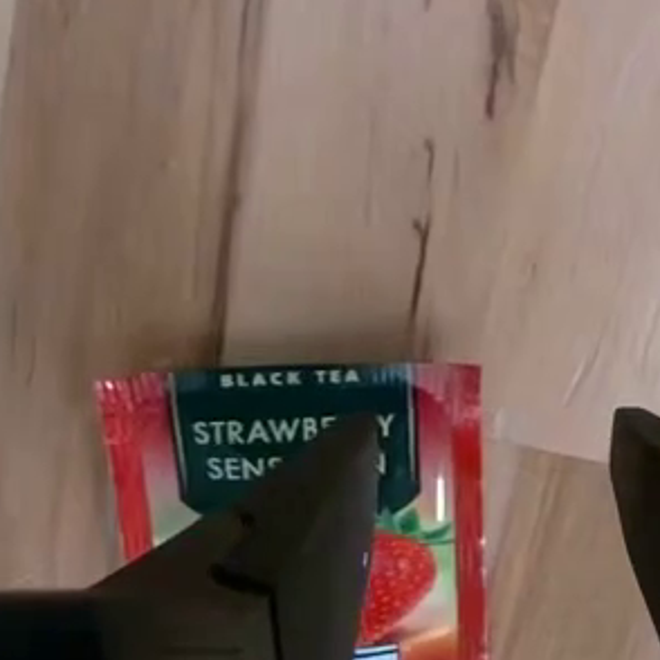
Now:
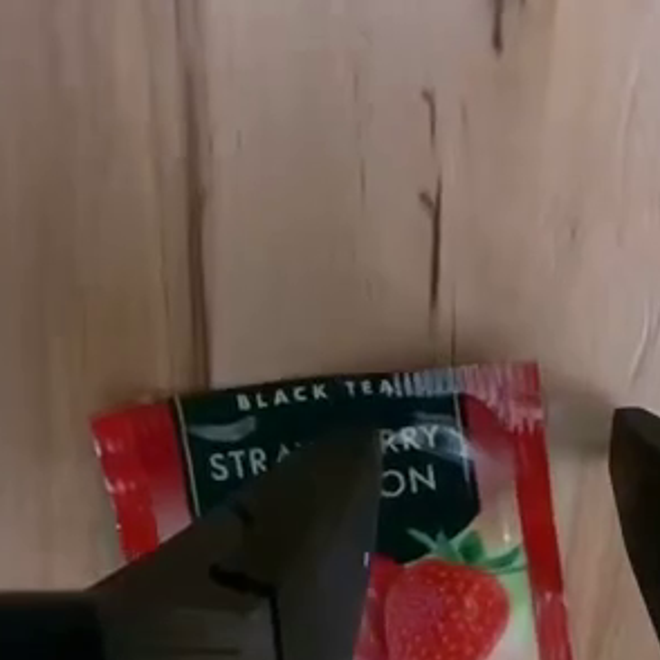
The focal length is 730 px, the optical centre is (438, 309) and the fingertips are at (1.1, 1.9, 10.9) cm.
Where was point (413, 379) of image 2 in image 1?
[378, 372]
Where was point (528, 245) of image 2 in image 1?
[495, 275]
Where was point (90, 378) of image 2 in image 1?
[121, 337]
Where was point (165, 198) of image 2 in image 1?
[206, 197]
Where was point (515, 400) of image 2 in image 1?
[459, 398]
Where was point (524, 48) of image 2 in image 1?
[509, 118]
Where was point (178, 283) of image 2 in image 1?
[207, 267]
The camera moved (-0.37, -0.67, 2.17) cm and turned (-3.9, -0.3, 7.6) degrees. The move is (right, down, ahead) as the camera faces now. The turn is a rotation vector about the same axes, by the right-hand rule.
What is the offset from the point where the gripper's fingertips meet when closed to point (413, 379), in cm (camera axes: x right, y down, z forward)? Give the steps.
In image 1: (378, 372)
Lens distortion: small
With the camera's turn undone = (378, 372) rotated by (3.9, 0.3, -7.6) degrees = (388, 329)
Parallax in y = 329 - 379 = -50 px
Pixels from centre = 329 - 309 = 20 px
Depth = (focal length × move down - pixels from centre × move ahead) / parallax = (730 × (-0.67) - 20 × 2.17) / (-50) = (-489.1 - 43.4) / (-50) = -532.5 / (-50) = 10.7 cm
Right of the camera = (x - centre x) × depth / focal length = (413 - 438) × 10.7 / 730 = -0.4 cm
Down from the camera = (y - centre y) × depth / focal length = (379 - 309) × 10.7 / 730 = 1.0 cm
From the fingertips = (right, down, depth) - fingertips = (-0.4, 1.0, 10.7) - (1.1, 1.9, 10.9) = (-1.5, -0.9, -0.2) cm
Is that point where the fingertips would close? yes
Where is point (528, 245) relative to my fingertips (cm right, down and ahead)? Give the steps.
In image 1: (495, 275)
Lens distortion: small
With the camera's turn undone = (495, 275) rotated by (3.9, 0.3, -7.6) degrees = (491, 218)
Parallax in x = 491 - 528 = -37 px
Pixels from centre = 491 - 438 = 53 px
Depth = (focal length × move right - pixels from centre × move ahead) / parallax = (730 × (-0.37) - 53 × 2.17) / (-37) = (-270.1 - 115.01) / (-37) = -385.11 / (-37) = 10.4 cm
Right of the camera = (x - centre x) × depth / focal length = (528 - 438) × 10.4 / 730 = 1.3 cm
Down from the camera = (y - centre y) × depth / focal length = (245 - 309) × 10.4 / 730 = -0.9 cm
From the fingertips = (right, down, depth) - fingertips = (1.3, -0.9, 10.4) - (1.1, 1.9, 10.9) = (0.2, -2.8, -0.5) cm
Is that point where the fingertips would close? no
